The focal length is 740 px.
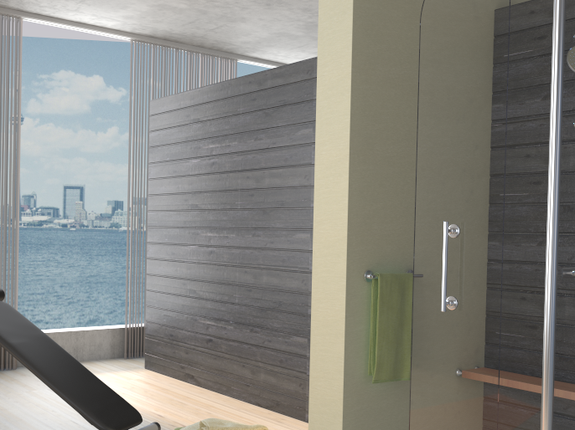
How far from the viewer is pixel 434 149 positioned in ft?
8.41

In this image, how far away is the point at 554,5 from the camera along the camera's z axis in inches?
88.0

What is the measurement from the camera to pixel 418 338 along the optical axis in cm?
258

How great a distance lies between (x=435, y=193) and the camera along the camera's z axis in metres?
2.55

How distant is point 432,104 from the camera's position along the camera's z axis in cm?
258

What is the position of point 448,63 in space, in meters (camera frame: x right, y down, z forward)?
(0.54, -0.51, 2.53)

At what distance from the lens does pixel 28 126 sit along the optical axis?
3387cm

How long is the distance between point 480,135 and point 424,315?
2.10ft

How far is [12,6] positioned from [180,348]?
2.85 meters

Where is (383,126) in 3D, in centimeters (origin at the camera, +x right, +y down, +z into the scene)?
(38, -35, 297)

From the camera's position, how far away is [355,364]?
2869mm

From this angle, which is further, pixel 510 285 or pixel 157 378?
pixel 157 378

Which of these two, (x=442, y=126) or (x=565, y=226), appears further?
(x=442, y=126)

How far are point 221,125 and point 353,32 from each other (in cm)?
236

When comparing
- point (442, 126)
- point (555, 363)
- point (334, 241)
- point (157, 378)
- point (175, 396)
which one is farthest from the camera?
point (157, 378)

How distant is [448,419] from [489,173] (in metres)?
0.83

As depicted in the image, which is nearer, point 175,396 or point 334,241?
point 334,241

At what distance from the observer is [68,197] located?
34.1 metres

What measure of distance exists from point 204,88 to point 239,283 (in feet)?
4.72

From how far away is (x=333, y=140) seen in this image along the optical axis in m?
2.92

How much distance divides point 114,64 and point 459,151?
3386 cm

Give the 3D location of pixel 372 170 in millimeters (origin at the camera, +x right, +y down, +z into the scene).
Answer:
(332, -175, 2929)

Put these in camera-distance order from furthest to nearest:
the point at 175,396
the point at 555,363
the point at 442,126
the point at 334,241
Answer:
the point at 175,396
the point at 334,241
the point at 442,126
the point at 555,363
